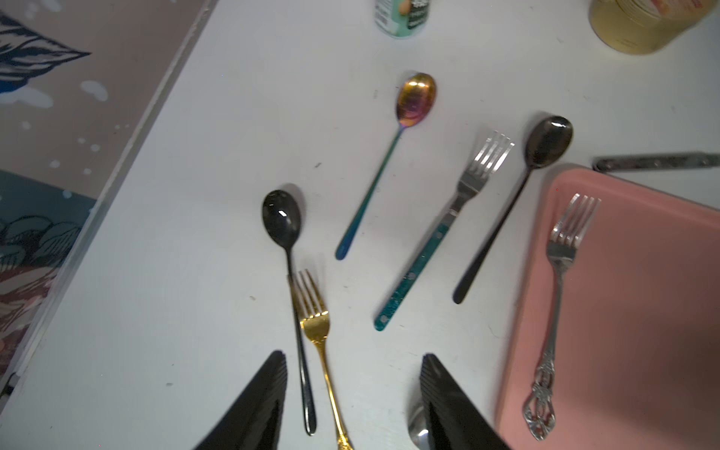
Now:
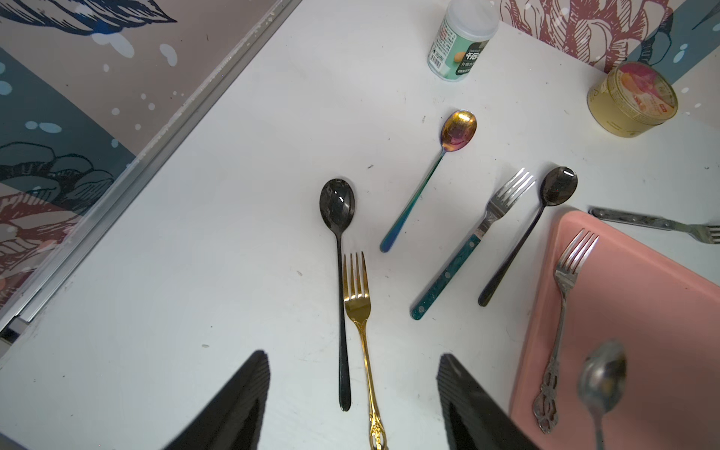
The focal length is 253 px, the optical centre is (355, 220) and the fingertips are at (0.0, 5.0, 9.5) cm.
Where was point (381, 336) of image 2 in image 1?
[344, 352]
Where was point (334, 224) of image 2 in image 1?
[280, 241]
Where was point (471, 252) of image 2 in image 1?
[439, 245]
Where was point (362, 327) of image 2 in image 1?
[321, 346]
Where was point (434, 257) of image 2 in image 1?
[396, 256]
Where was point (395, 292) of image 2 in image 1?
[356, 302]
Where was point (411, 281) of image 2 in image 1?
[373, 287]
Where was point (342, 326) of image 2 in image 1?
[301, 348]
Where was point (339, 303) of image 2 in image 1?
[295, 324]
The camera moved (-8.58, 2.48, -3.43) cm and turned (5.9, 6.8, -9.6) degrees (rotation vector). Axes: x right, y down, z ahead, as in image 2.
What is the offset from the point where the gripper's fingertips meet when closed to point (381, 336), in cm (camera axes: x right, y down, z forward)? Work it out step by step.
In image 1: (344, 352)
Lens distortion: small
With the camera's turn undone = (344, 352) rotated by (-5.9, -6.8, 9.6) degrees = (286, 383)
Shift in x = 286 - 381 = -95 px
Pixels from centre = 286 - 355 = -69 px
Depth = (focal length * move right - pixels from centre * move ahead) / shift = (253 * (-8.58) - (-69) * (-3.43)) / (-95) = (-2170.74 - 236.67) / (-95) = -2407.41 / (-95) = 25.3 cm
Right of the camera ≈ 2.6 cm
Down from the camera ≈ 10.9 cm
Offset = (right, down, depth) - fingertips = (2.6, 10.9, 25.3) - (0.0, 5.0, 9.5) = (2.6, 5.9, 15.8) cm
If I closed now, would that point be between the fingertips? no
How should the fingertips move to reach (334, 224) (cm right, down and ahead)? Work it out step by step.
In image 1: (280, 241)
Lens distortion: small
With the camera's turn undone = (280, 241) rotated by (-5.9, -6.8, 9.6) degrees = (240, 253)
Shift in x = 240 - 334 = -94 px
Pixels from centre = 240 - 355 = -115 px
Depth = (focal length * move right - pixels from centre * move ahead) / shift = (253 * (-8.58) - (-115) * (-3.43)) / (-94) = (-2170.74 - 394.45) / (-94) = -2565.19 / (-94) = 27.3 cm
Right of the camera = (x - centre x) * depth / focal length = (334 - 355) * 27.3 / 253 = -2.3 cm
Down from the camera = (y - centre y) * depth / focal length = (224 - 220) * 27.3 / 253 = 0.4 cm
Offset = (right, down, depth) - fingertips = (-2.3, 0.4, 27.3) - (0.0, 5.0, 9.5) = (-2.3, -4.6, 17.8) cm
If I closed now, would that point be between the fingertips? no
